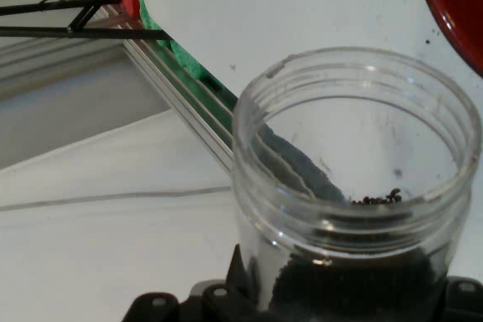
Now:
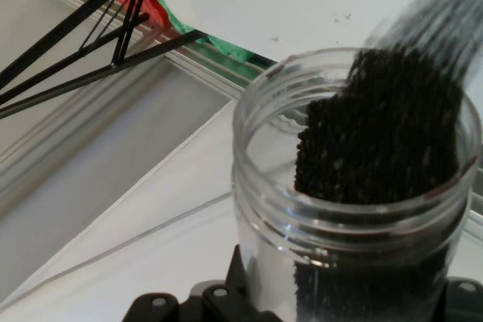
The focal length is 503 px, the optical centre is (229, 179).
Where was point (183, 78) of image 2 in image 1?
[131, 72]
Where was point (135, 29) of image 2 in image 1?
[102, 8]
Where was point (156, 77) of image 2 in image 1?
[106, 60]
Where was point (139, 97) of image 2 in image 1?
[82, 72]
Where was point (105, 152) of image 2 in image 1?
[27, 111]
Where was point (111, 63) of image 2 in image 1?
[68, 27]
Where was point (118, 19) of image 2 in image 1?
out of view
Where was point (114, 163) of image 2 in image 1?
[32, 125]
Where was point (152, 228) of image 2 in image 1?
[47, 201]
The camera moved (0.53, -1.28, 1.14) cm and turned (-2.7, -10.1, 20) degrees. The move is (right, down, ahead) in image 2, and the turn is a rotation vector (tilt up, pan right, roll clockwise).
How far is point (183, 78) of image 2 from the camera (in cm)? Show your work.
Match in image 1: (131, 72)
Lens distortion: small
Without the rotation = (131, 72) rotated by (2.7, 10.1, -20) degrees = (185, 75)
Shift in y = 75 − 78 = -3 px, too small to triangulate
Depth ≈ 113.5 cm
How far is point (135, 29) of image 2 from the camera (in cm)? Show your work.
Match in image 1: (102, 8)
Lens distortion: small
Without the rotation = (102, 8) rotated by (2.7, 10.1, -20) degrees = (137, 26)
Shift in y = 26 − 29 = -3 px, too small to triangulate
Depth ≈ 120.2 cm
